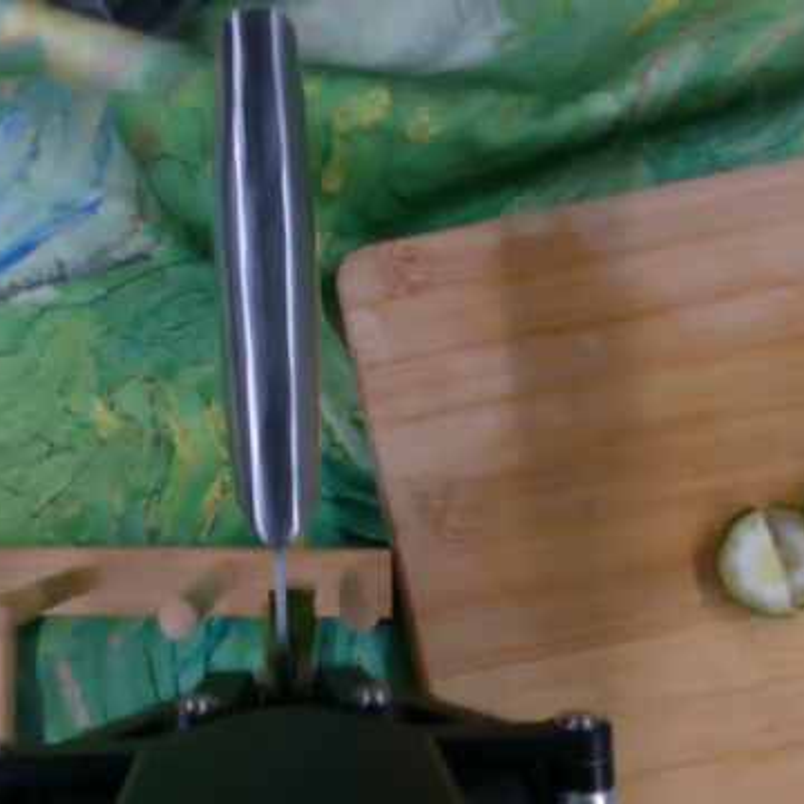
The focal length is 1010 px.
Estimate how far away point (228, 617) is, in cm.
33.3
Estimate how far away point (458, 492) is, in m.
0.320
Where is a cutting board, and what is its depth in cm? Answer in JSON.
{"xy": [635, 349], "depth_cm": 32.1}
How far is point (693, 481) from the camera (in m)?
0.318
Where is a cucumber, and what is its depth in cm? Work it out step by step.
Position in the image: (773, 570)
Endpoints: (744, 513), (794, 613)
Size in pixels = √((794 - 744)² + (613 - 513)²) = 112 px
Real size ≈ 3.3 cm
Depth = focal length · real size / size in pixels = 1010 · 3.3 / 112 = 29.8 cm
